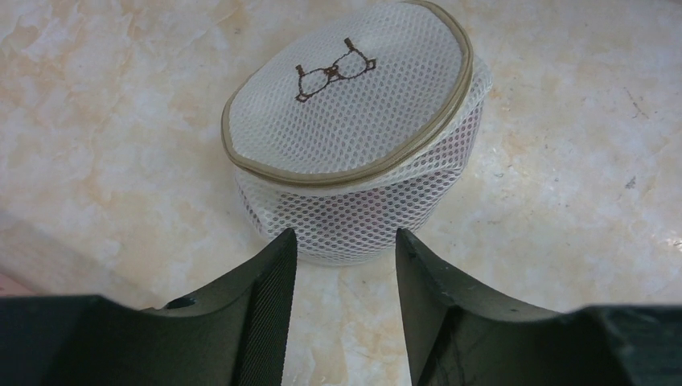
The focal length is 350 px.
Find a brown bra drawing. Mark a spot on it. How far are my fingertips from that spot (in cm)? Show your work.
Where the fingertips would meet: pixel (346, 238), depth ≈ 14.9 cm
Brown bra drawing: pixel (351, 64), depth ≈ 22.0 cm
Ahead = object depth − fingertip depth = 22.0 − 14.9 = 7.1 cm
Right of the fingertips ≈ 0.3 cm
Down from the fingertips ≈ -10.1 cm
Straight-line distance = √(ahead² + right² + down²) = √(7.1² + 0.3² + (-10.1)²) = 12.3 cm
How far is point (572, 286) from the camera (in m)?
0.27
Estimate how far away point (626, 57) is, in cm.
29.6
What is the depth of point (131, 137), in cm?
30.1
